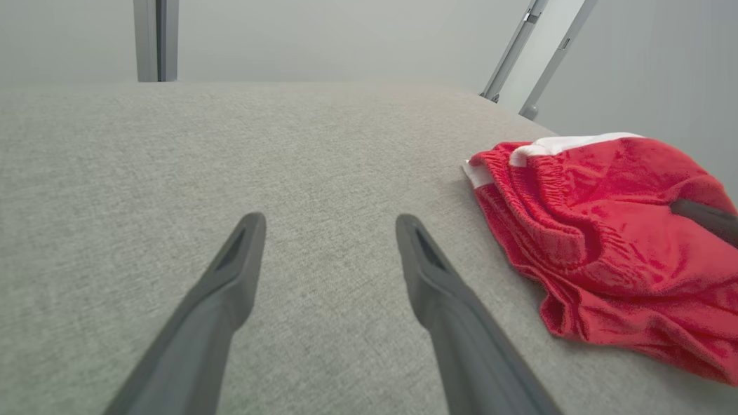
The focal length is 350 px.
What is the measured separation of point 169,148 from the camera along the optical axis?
7.31 inches

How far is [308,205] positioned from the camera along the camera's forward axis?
7.23 inches

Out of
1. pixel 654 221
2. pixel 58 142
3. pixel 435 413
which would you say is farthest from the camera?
pixel 654 221

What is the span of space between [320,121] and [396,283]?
0.518ft

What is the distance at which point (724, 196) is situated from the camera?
22.8 centimetres

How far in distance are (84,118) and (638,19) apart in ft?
3.46

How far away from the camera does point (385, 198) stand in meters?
0.21

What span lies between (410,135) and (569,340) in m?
0.19

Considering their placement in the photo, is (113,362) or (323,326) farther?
(323,326)

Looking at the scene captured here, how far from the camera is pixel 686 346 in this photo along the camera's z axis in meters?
0.18

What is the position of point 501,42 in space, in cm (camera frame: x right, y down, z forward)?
(39.9, -49.7, 105.0)

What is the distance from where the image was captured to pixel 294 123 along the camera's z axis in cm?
25.5

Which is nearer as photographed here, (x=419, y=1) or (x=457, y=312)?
(x=457, y=312)

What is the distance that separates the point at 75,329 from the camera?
10.1cm

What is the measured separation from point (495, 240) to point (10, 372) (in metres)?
0.22

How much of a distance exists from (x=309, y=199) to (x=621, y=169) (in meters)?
0.21

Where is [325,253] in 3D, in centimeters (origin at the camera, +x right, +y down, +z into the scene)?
(-2.0, 2.2, 16.1)

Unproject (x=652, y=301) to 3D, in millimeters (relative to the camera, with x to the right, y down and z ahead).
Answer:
(142, 47, 180)

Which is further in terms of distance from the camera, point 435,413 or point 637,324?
point 637,324

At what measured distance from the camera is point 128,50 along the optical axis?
1.540ft

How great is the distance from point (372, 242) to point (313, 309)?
0.05 m

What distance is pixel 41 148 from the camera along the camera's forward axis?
156 millimetres

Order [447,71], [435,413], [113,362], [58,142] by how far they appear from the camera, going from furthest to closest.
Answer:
[447,71]
[58,142]
[435,413]
[113,362]
